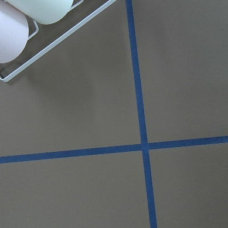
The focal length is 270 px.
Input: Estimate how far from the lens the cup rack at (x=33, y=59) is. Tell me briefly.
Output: Its depth is about 41.0 cm.
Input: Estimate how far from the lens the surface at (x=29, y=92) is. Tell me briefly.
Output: Its depth is about 40.9 cm.
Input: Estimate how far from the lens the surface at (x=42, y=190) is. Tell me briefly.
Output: Its depth is about 39.4 cm.
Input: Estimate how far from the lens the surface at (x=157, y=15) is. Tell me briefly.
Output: Its depth is about 42.6 cm.
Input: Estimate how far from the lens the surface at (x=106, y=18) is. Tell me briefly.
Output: Its depth is about 42.4 cm.
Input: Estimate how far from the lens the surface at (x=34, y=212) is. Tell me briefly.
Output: Its depth is about 39.0 cm.
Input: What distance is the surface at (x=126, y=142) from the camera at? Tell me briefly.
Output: I'd say 40.3 cm.
